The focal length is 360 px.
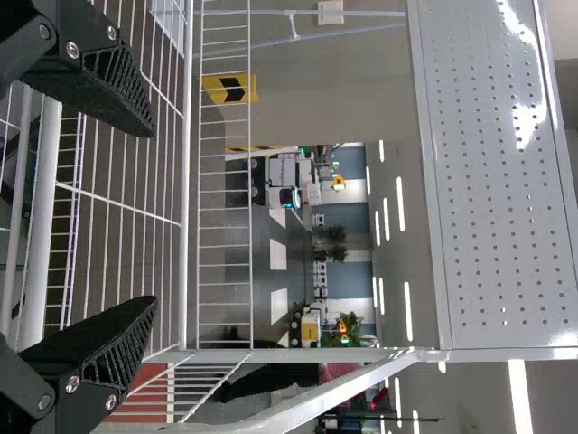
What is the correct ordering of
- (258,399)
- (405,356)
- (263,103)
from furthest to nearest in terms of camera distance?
(258,399)
(263,103)
(405,356)

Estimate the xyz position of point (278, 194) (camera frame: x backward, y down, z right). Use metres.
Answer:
(-4.564, -0.256, -0.185)

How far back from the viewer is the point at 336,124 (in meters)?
2.049

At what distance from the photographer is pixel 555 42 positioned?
1490 mm

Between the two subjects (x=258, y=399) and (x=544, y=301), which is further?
(x=258, y=399)

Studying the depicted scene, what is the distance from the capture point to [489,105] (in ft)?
1.625

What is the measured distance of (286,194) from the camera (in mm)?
4545

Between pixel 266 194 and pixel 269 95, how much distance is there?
2928 mm

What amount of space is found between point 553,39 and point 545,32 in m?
1.319

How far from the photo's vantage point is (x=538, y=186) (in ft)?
1.547

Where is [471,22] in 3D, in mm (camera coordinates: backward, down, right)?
(-517, -283, 262)

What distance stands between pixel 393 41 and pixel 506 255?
1.415 m

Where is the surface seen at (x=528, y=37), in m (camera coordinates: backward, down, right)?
(-0.507, -0.256, 0.339)

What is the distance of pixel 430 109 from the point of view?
1.645ft

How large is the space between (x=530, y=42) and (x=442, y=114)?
0.550 feet

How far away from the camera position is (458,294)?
1.501 feet

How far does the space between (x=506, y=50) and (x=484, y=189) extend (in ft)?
0.691

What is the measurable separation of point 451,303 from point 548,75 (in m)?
0.350

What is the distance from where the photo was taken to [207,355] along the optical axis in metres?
0.476

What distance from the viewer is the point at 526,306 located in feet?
1.472

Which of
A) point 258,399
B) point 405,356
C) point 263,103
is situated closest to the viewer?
point 405,356

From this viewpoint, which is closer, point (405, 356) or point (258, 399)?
point (405, 356)
